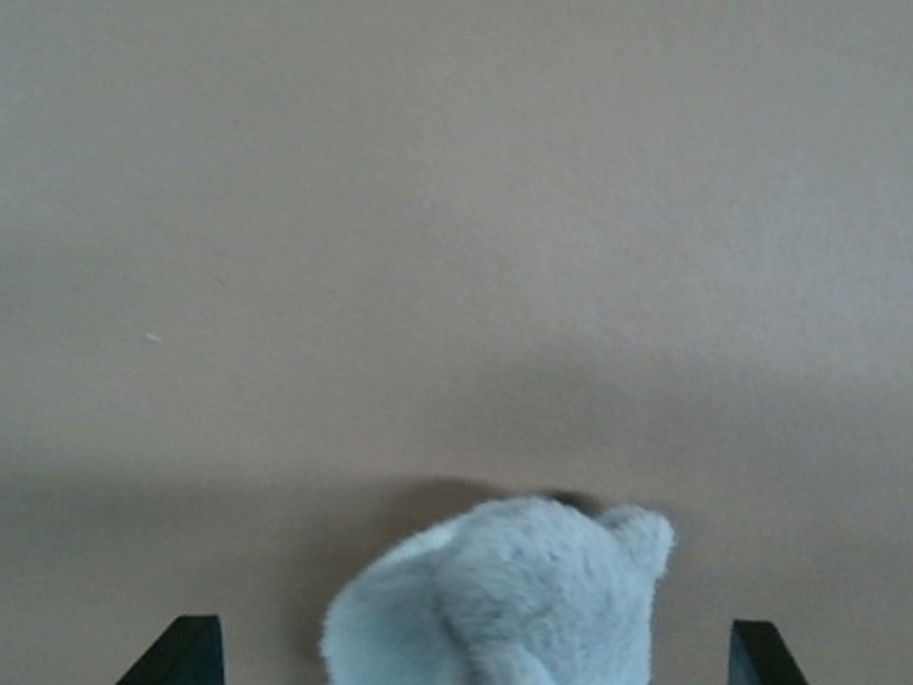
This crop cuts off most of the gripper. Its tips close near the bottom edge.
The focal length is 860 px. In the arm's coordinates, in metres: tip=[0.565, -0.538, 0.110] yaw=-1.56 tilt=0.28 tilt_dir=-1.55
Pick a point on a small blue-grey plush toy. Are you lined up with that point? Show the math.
Small blue-grey plush toy: at (486, 650)
Going straight down, the gripper lands at: (427, 568)
Gap right in the picture ~ 0.010 m
Gap up in the picture ~ -0.013 m
Picture right, in the arm's axes = (cos(yaw), sin(yaw)) = (cos(-1.56), sin(-1.56)) = (0.011, -1.000)
Picture up, in the arm's axes = (-sin(yaw), cos(yaw)) = (1.000, 0.011)
Move = gap right * picture right + gap up * picture up = 0.010 * (0.011, -1.000) + (-0.013) * (1.000, 0.011) = (-0.013, -0.010) m
New position = tip + move = (0.565, -0.538) + (-0.013, -0.010) = (0.552, -0.548) m
Length of the move = sqrt((-0.013)**2 + (-0.010)**2) = 0.016 m
Lined up (within 0.02 m)? 0.016 < 0.02, so yes
